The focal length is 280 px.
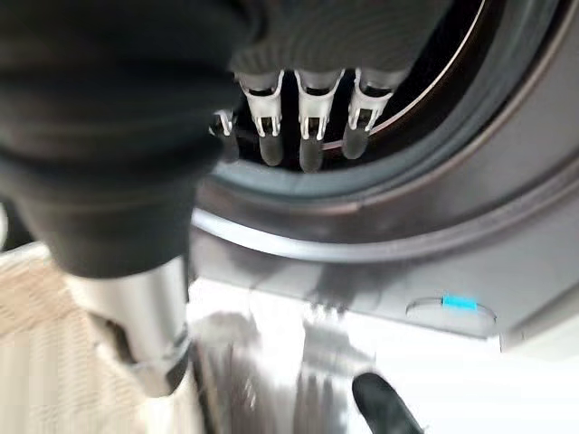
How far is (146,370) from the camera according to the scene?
0.272 feet

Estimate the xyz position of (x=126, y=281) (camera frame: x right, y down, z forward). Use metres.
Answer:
(-0.036, 0.012, 0.069)

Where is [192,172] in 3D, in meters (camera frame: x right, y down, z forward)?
(-0.018, -0.013, 0.062)

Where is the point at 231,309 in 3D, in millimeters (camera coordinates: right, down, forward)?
(-90, 159, 573)

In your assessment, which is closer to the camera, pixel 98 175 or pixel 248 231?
pixel 98 175

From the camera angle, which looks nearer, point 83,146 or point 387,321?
point 83,146

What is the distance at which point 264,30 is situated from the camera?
0.059 metres

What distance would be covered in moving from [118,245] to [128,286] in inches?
0.47

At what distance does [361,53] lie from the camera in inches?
2.70

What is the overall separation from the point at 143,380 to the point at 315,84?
12.1 cm

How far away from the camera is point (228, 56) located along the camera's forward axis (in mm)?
56

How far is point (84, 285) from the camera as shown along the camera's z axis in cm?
6.9

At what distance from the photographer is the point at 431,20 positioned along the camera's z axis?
0.064m

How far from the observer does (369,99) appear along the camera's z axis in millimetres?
119

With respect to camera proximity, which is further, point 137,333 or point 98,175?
point 137,333

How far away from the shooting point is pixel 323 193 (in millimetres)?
280

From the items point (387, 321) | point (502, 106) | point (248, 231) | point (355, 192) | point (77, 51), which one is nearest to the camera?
point (77, 51)

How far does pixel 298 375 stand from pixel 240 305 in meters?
0.171

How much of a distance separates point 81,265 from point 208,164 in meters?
0.037

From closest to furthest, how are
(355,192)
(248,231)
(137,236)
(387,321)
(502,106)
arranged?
1. (137,236)
2. (502,106)
3. (355,192)
4. (248,231)
5. (387,321)

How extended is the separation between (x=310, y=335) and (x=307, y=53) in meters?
0.545

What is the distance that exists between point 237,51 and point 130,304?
64 mm

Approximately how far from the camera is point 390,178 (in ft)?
0.792
